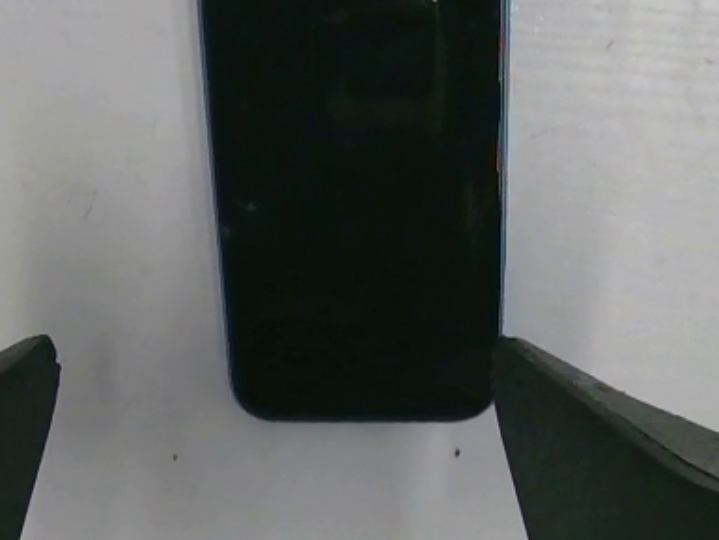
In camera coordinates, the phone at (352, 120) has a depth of 173 mm.
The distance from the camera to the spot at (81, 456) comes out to 204 mm.
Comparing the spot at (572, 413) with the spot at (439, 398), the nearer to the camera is the spot at (572, 413).
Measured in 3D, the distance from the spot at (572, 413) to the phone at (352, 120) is 88 mm.
